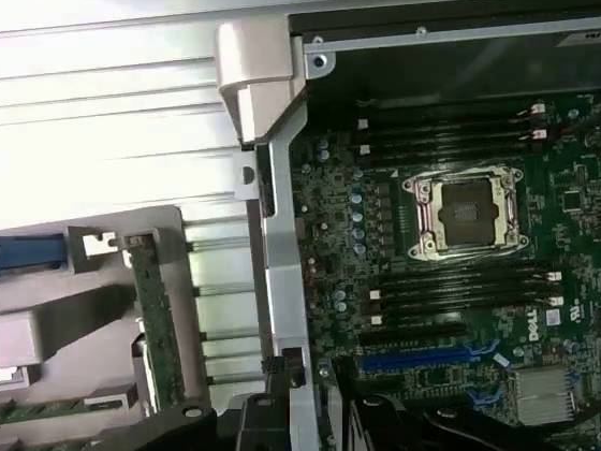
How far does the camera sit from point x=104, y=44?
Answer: Roughly 36.4 cm.
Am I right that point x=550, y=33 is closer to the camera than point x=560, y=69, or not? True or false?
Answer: True.
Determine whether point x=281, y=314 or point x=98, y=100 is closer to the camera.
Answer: Point x=281, y=314.
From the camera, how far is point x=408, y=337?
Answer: Roughly 35.6 cm.
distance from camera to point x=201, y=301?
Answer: Roughly 36.5 cm.
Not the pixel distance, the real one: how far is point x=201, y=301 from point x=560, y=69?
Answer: Roughly 33.0 cm.
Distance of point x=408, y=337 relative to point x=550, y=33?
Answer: Roughly 23.6 cm.
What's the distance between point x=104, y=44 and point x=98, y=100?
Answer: Roughly 4.9 cm.
